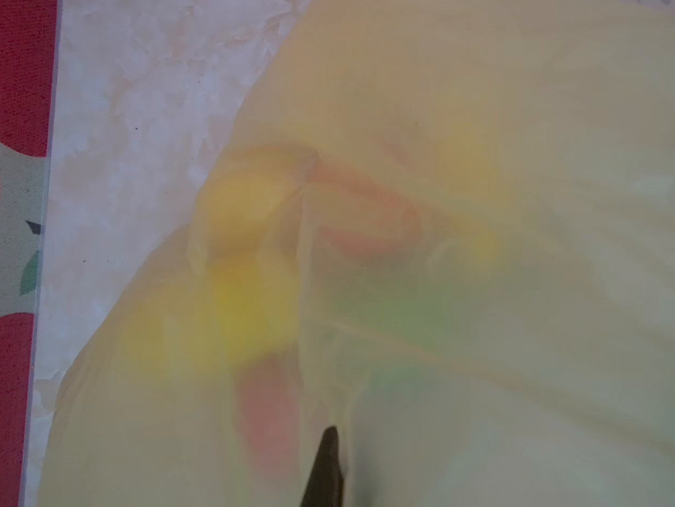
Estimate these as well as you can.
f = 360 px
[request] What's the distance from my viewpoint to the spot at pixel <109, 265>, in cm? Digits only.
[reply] 31.0
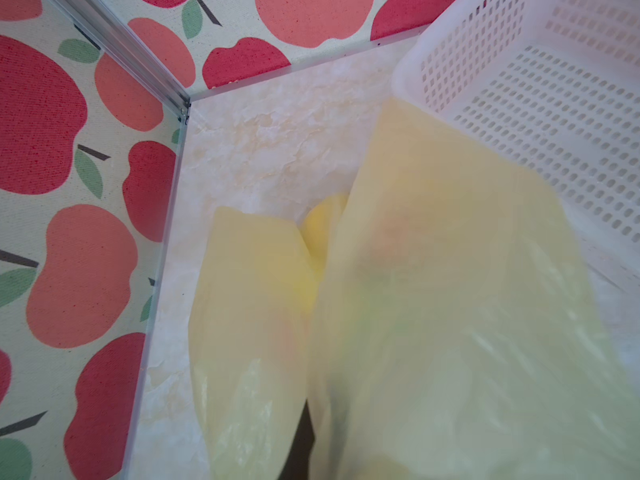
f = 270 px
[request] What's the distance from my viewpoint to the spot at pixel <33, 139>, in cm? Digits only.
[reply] 35.2
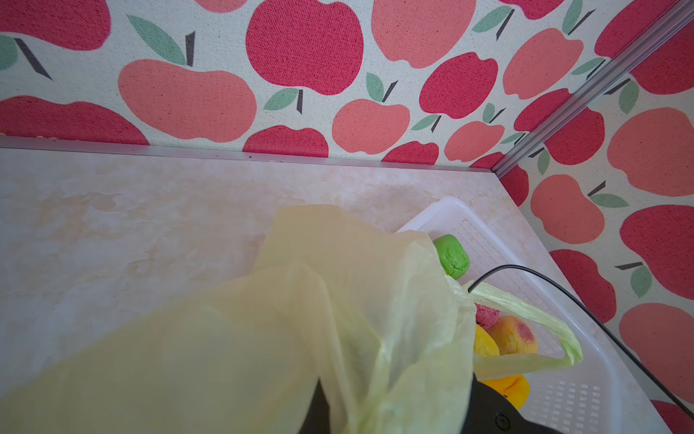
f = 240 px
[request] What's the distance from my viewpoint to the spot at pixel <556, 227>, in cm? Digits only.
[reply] 68.9
